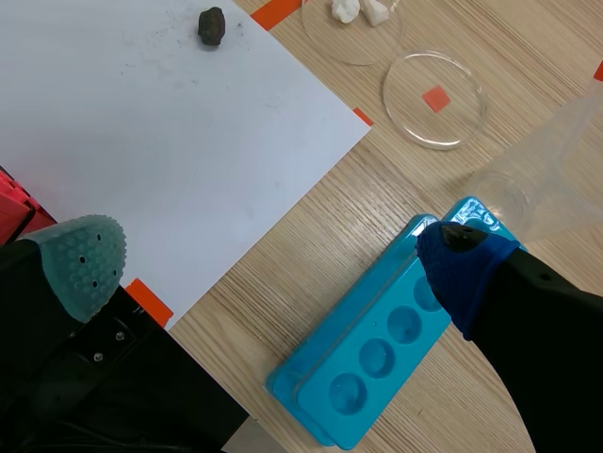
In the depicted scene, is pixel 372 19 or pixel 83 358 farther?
pixel 372 19

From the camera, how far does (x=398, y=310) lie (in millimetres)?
216

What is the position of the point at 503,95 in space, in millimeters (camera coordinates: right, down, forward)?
(173, -114, 323)

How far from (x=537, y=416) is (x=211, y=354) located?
7.83 inches

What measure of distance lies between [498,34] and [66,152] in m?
0.376

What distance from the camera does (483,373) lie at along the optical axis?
26.1 centimetres

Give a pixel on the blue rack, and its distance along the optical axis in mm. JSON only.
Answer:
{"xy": [378, 359], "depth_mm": 208}

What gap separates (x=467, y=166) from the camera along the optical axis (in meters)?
0.299

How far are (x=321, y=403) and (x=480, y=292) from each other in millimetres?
137

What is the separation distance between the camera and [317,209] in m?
0.269

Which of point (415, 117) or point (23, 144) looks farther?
point (415, 117)

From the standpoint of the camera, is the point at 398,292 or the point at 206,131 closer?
the point at 398,292

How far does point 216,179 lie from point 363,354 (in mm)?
152

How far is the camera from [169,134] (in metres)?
0.263

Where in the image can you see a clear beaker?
(556, 179)

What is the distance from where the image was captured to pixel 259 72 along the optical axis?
0.941ft

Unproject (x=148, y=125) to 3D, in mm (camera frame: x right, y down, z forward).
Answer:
(-114, -70, 262)

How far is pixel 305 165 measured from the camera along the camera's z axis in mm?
275

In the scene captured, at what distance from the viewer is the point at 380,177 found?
0.930 feet
